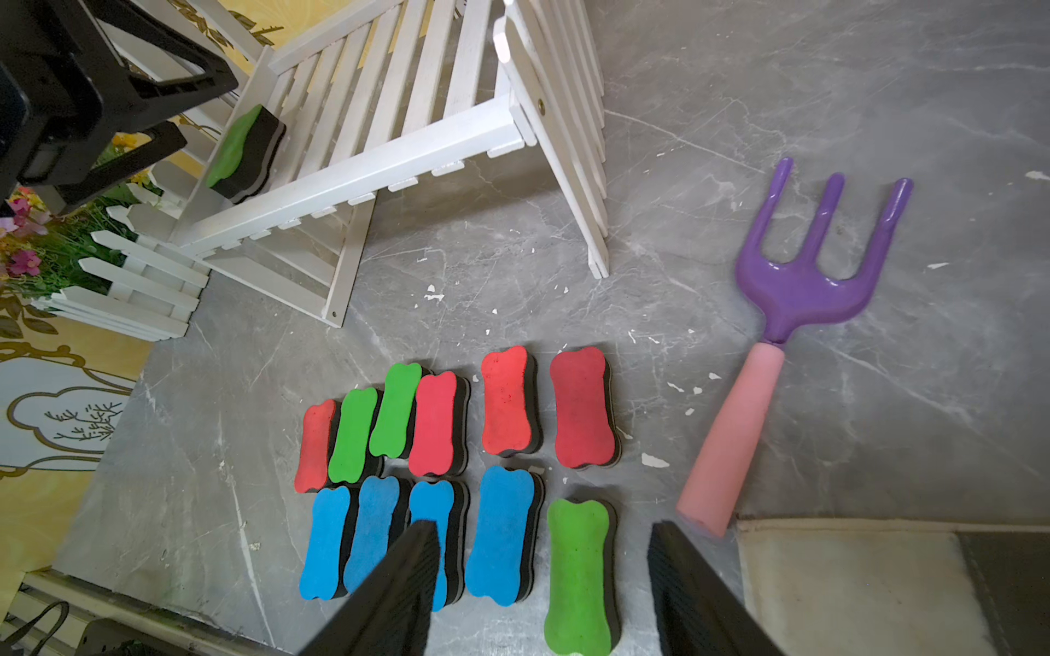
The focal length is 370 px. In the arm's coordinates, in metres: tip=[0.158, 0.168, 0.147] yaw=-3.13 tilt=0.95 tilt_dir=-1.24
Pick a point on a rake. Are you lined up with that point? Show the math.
Rake: pixel (795, 295)
Going straight down, the gripper lands at: (636, 522)
Error right in the picture ≈ 0.105 m
Error up in the picture ≈ 0.116 m
Picture right, in the arm's axes = (cos(yaw), sin(yaw)) = (cos(-3.13), sin(-3.13)) = (-1.000, -0.012)
Picture up, in the arm's axes = (-sin(yaw), cos(yaw)) = (0.012, -1.000)
Move = error right * picture right + error up * picture up = 0.105 * (-1.000, -0.012) + 0.116 * (0.012, -1.000) = (-0.104, -0.117) m
Target = tip + move = (0.158, 0.168) + (-0.104, -0.117) = (0.054, 0.051) m
Length of the move = sqrt((-0.104)^2 + (-0.117)^2) = 0.157 m
Lined up (within 0.02 m)? 0.157 >= 0.02, so no
